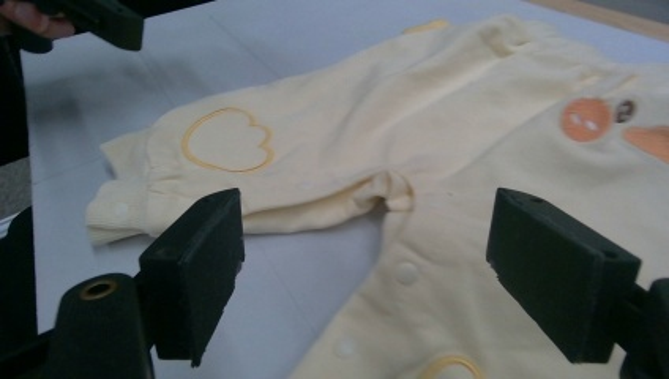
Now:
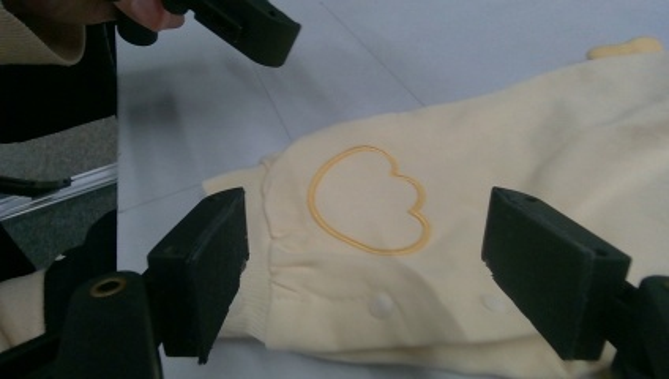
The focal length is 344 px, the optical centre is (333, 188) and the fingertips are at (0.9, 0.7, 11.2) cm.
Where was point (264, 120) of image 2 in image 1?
[156, 107]
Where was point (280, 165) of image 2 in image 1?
[158, 124]
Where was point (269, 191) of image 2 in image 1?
[149, 140]
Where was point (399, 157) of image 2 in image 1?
[256, 113]
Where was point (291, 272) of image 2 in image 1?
[162, 183]
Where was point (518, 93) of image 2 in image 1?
[348, 63]
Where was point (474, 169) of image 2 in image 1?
[310, 115]
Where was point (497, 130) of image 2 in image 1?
[330, 89]
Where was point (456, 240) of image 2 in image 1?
[291, 158]
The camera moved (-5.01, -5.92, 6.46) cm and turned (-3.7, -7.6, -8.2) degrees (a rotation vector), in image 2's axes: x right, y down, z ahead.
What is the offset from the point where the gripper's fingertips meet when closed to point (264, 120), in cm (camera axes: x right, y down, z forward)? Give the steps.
Match in image 1: (156, 107)
Lens distortion: small
With the camera's turn undone = (156, 107) rotated by (3.7, 7.6, 8.2) degrees = (222, 68)
Shift in y = 68 - 120 = -52 px
Pixels from centre = 68 - 188 = -120 px
Depth = (focal length * move down - pixels from centre * move ahead) / shift = (344 * (-5.92) - (-120) * 6.46) / (-52) = (-2036.48 - (-775.2)) / (-52) = -1261.28 / (-52) = 24.3 cm
Right of the camera = (x - centre x) * depth / focal length = (264 - 333) * 24.3 / 344 = -4.9 cm
Down from the camera = (y - centre y) * depth / focal length = (120 - 188) * 24.3 / 344 = -4.8 cm
Offset = (right, down, depth) - fingertips = (-4.9, -4.8, 24.3) - (0.9, 0.7, 11.2) = (-5.8, -5.5, 13.1) cm
Would the fingertips close on that exact spot? no
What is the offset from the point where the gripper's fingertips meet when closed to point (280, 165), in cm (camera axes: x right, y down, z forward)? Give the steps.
Match in image 1: (158, 124)
Lens distortion: small
With the camera's turn undone = (158, 124) rotated by (3.7, 7.6, 8.2) degrees = (222, 85)
Shift in y = 85 - 165 = -80 px
Pixels from centre = 85 - 188 = -103 px
Depth = (focal length * move down - pixels from centre * move ahead) / shift = (344 * (-5.92) - (-103) * 6.46) / (-80) = (-2036.48 - (-665.38)) / (-80) = -1371.1 / (-80) = 17.1 cm
Right of the camera = (x - centre x) * depth / focal length = (280 - 333) * 17.1 / 344 = -2.6 cm
Down from the camera = (y - centre y) * depth / focal length = (165 - 188) * 17.1 / 344 = -1.1 cm
Offset = (right, down, depth) - fingertips = (-2.6, -1.1, 17.1) - (0.9, 0.7, 11.2) = (-3.5, -1.8, 5.9) cm
Would the fingertips close on that exact spot? no
